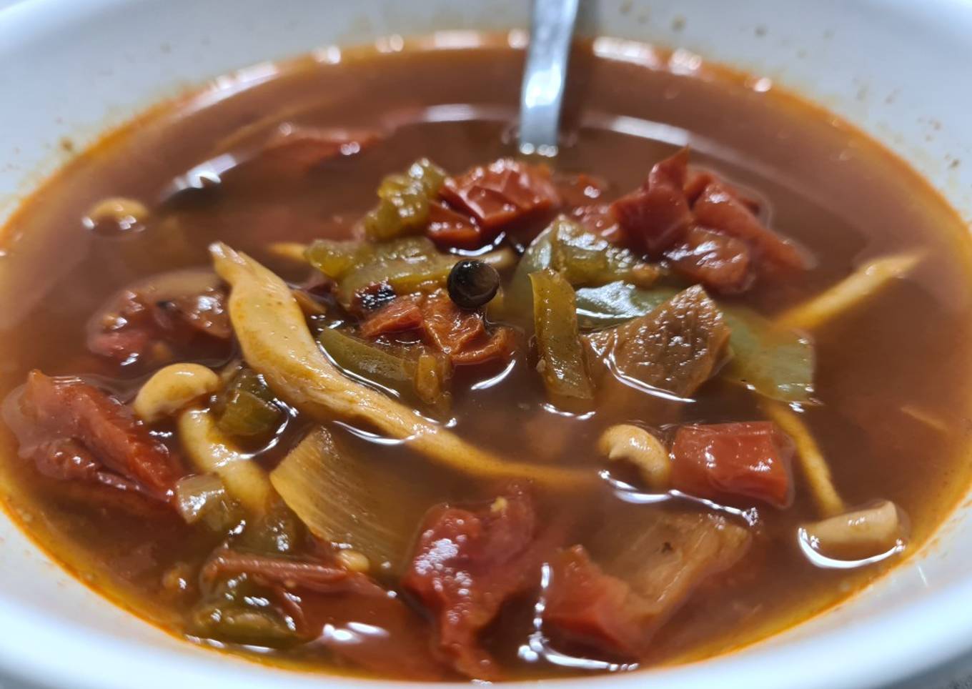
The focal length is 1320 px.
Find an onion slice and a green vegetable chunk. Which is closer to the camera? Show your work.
Onion slice: at (348, 499), depth ≈ 18.0 cm
Green vegetable chunk: at (747, 340), depth ≈ 20.3 cm
Depths: 18.0 < 20.3
Closer: onion slice
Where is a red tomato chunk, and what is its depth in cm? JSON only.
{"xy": [474, 572], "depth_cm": 17.2}
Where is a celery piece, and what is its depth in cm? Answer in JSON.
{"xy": [559, 341], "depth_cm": 19.5}
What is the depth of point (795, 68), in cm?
26.7
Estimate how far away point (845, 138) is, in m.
0.257
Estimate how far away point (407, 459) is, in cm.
18.9
